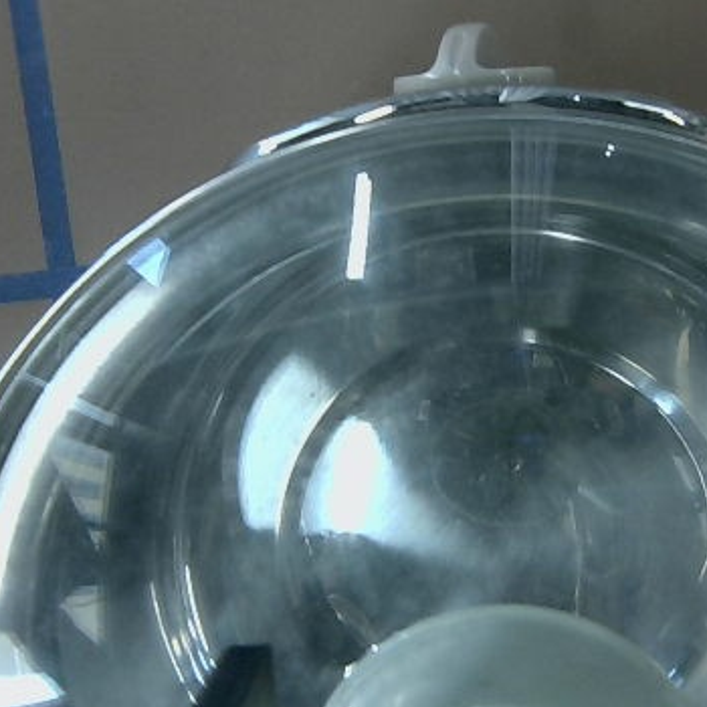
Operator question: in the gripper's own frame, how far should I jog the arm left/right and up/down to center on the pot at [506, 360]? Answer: Left 0.1 in; up 1.4 in
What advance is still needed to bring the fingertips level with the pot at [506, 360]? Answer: About 4.4 in
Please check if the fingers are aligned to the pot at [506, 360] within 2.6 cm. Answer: No
